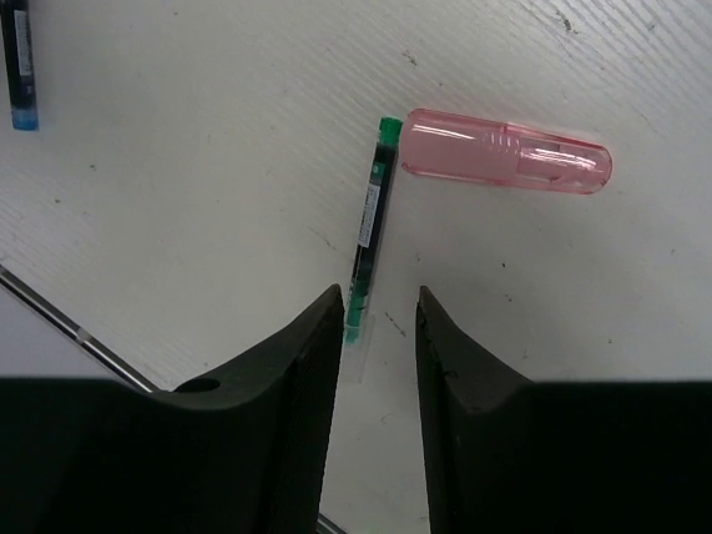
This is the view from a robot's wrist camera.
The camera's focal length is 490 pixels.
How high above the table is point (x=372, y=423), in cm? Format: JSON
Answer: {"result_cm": 0.0}
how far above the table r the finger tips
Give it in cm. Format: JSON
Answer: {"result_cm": 8.3}
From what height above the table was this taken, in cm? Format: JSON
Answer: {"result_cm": 21.2}
